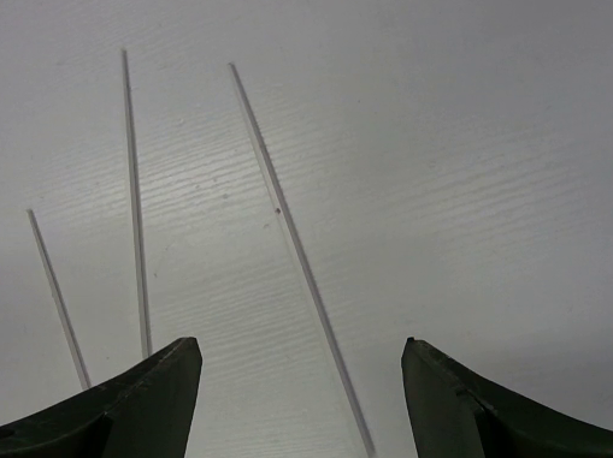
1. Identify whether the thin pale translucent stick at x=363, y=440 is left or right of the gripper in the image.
Right
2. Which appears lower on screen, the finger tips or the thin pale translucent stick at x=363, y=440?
The thin pale translucent stick at x=363, y=440
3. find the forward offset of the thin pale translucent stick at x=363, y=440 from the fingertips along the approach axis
0.9in
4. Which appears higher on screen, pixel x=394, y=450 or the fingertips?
The fingertips
